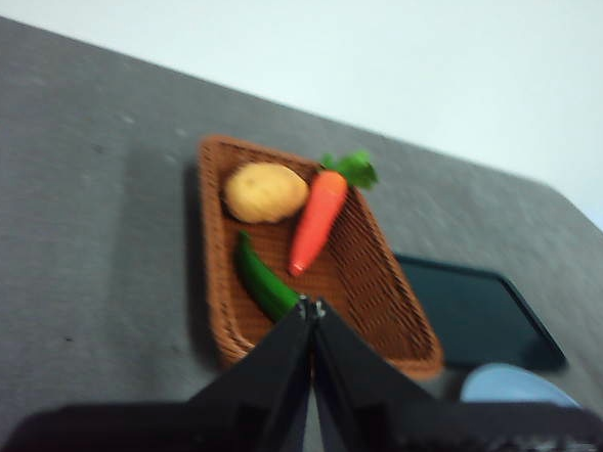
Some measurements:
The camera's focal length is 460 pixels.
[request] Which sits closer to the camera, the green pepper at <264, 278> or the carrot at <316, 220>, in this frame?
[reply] The green pepper.
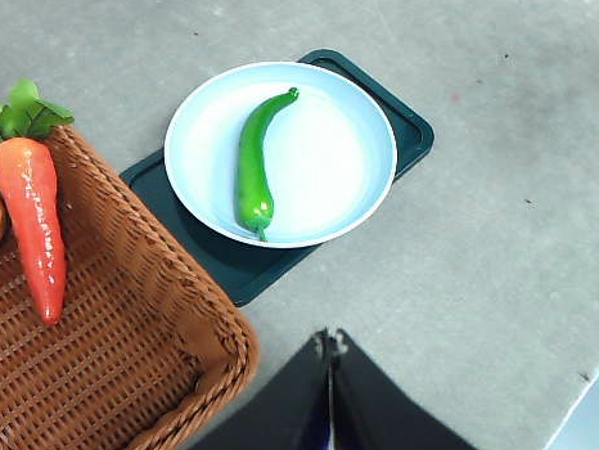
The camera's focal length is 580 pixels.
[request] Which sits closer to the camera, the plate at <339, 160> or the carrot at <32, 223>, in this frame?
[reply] The carrot.
